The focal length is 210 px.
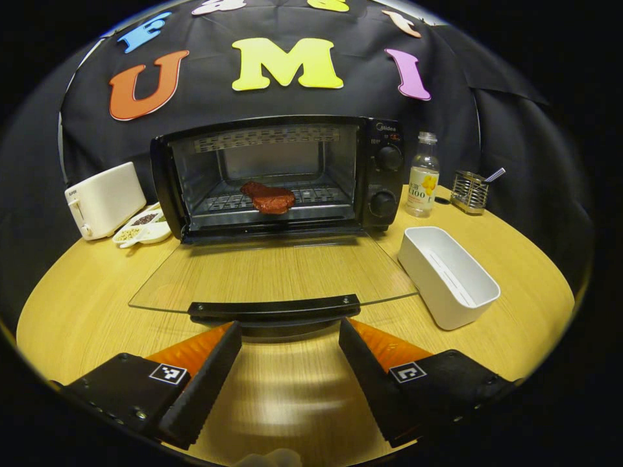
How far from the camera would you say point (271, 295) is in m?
0.204

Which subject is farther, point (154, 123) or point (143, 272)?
point (154, 123)

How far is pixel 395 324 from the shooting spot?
6.48 inches

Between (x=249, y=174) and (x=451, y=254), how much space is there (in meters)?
0.435

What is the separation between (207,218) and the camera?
278 mm

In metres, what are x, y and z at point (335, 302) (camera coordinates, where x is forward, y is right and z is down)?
(0.152, 0.020, 0.061)

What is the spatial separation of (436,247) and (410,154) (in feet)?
1.712

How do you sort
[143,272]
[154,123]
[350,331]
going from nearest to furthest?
[350,331] → [143,272] → [154,123]

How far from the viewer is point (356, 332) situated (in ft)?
0.392

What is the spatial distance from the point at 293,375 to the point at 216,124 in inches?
11.47

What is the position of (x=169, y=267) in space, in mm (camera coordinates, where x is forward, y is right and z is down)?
(237, -197, 54)

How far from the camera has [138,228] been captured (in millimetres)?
314

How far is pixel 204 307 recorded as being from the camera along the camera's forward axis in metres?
0.140

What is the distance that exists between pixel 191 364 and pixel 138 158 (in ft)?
2.106

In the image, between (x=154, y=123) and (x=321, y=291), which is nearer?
(x=321, y=291)

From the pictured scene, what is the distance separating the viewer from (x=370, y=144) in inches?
8.83

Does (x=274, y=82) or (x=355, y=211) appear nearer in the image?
(x=355, y=211)

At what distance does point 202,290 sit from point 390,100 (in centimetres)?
75.6

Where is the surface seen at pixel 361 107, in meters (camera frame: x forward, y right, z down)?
(0.513, 0.165, -0.437)

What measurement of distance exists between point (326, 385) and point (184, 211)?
0.296 meters

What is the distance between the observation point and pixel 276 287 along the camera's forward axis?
0.216 meters

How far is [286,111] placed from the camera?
479 millimetres

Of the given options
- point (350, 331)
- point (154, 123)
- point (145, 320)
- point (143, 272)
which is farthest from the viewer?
point (154, 123)
